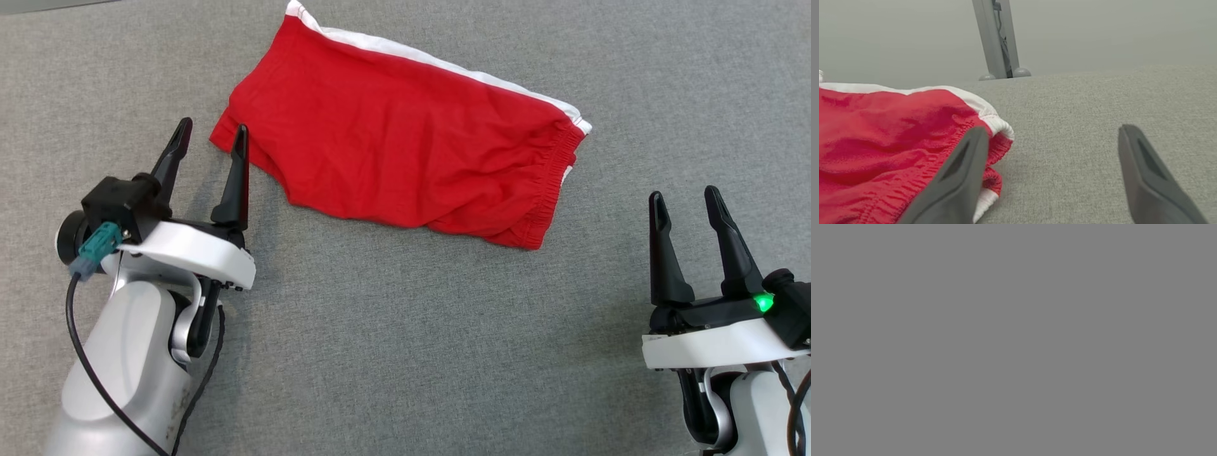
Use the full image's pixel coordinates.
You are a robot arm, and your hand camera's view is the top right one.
### Given pixel <1137, 154> and pixel <927, 2>, return the one closer to the camera.
pixel <1137, 154>

### I need to know: is pixel <876, 216> nearer the camera than pixel <1096, 23> is?
Yes.

### How far away from the viewer does pixel <1150, 194> sit, in cm? Leave out the unit.
7.6

### What's the range from the camera to pixel <846, 58>, in cm? Leave out the unit.
70.1

### camera to pixel <894, 33> distance pls
(in cm) Leave out the unit.
66.6

### Next, the distance between pixel <846, 58> and pixel <1150, 194>. (in cm) Leave out the unit.
74.6

### How far is pixel <894, 33> from pixel <927, 2>, in cm? Leave out the unit.
9.7

